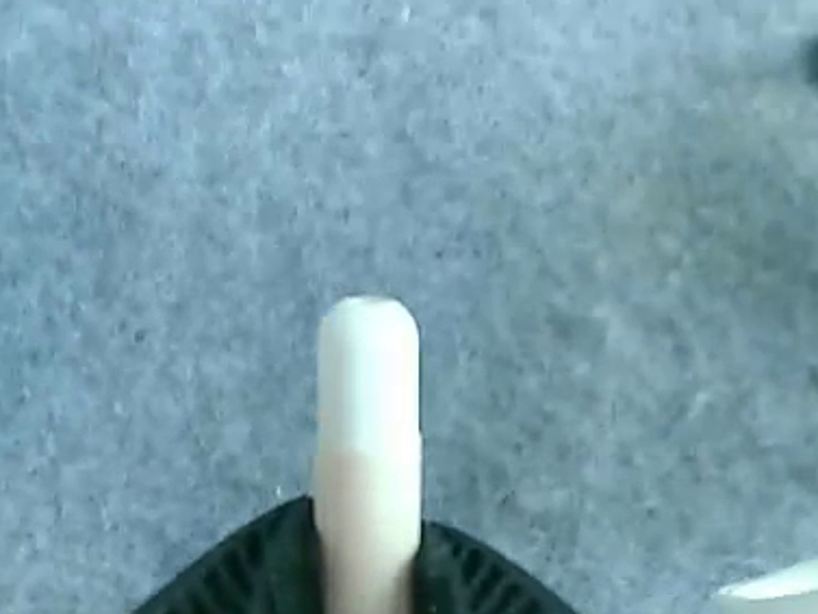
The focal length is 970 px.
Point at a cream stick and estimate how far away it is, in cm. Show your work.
Location: (365, 461)
Edge pixels: (324, 584), (411, 584)
Apparent size = 411 − 324 = 87 px
True size ≈ 1.1 cm
Depth = focal length × true size / apparent size = 970 × 1.1 / 87 = 12.3 cm
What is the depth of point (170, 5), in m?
0.248
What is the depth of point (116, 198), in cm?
22.6
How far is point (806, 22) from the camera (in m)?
0.285
